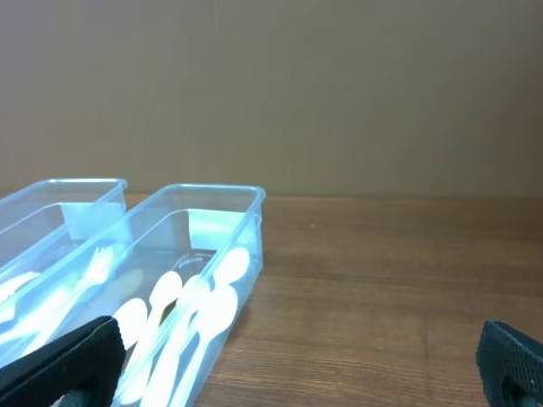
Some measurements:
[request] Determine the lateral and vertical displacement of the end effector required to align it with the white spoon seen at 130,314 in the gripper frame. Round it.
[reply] Left by 17 centimetres, down by 18 centimetres
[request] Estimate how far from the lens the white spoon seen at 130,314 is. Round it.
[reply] Approx. 36 centimetres
